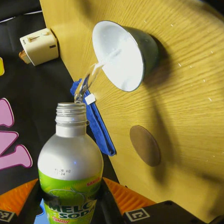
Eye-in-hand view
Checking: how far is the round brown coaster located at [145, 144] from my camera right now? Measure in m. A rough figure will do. ~0.26 metres
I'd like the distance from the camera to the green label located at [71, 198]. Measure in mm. ~91 millimetres
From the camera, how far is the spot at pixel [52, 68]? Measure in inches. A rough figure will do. ~23 inches
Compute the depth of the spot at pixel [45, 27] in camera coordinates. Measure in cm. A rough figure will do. ~54 centimetres
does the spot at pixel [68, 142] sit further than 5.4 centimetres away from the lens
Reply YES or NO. YES
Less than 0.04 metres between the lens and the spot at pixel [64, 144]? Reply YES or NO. NO
